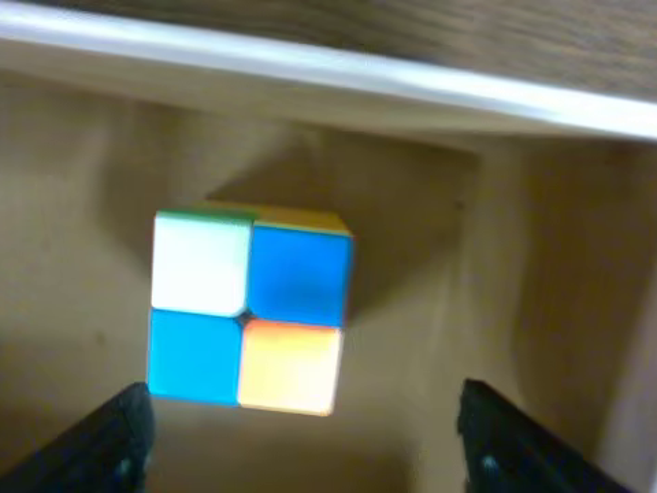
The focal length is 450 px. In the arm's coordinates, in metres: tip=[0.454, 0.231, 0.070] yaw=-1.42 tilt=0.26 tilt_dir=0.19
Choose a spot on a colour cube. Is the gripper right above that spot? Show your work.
Colour cube: pixel (251, 260)
Going straight down, the gripper lands at: (295, 362)
Error right in the picture ~ -0.011 m
Error up in the picture ~ 0.027 m
Picture right, in the arm's axes = (cos(yaw), sin(yaw)) = (cos(-1.42), sin(-1.42)) = (0.150, -0.989)
Picture up, in the arm's axes = (-sin(yaw), cos(yaw)) = (0.989, 0.150)
Move = error right * picture right + error up * picture up = -0.011 * (0.150, -0.989) + 0.027 * (0.989, 0.150) = (0.025, 0.015) m
Target = tip + move = (0.454, 0.231) + (0.025, 0.015) = (0.479, 0.246) m
Distance to move = sqrt(0.025**2 + 0.015**2) = 0.029 m
Lined up (within 0.02 m)? 0.029 >= 0.02, so no
